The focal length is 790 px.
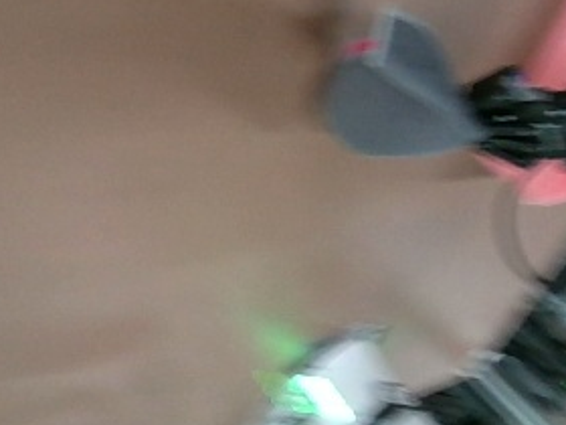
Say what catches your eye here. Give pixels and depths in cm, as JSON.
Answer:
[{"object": "cloth", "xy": [395, 90], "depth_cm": 65.5}]

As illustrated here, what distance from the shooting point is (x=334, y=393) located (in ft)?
3.47

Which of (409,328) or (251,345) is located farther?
(409,328)

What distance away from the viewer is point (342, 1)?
72.7 centimetres

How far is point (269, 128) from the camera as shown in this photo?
77.7 cm

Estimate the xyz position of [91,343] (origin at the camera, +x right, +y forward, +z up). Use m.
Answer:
(-0.200, 0.816, -0.136)

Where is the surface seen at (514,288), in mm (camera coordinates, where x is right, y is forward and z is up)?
(469, 1616, -153)

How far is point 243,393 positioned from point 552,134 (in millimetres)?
631

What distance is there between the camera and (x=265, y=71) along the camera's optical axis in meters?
0.72

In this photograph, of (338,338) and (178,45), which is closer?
(178,45)

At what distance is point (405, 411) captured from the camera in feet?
3.44

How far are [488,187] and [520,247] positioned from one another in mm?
305

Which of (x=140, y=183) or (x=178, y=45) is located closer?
(x=178, y=45)

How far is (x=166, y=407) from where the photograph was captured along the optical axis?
1.01 metres

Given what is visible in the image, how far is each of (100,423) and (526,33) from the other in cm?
70.9

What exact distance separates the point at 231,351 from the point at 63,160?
18.29 inches

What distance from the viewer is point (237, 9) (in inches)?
25.50

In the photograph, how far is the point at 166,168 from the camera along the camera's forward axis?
71.9 cm
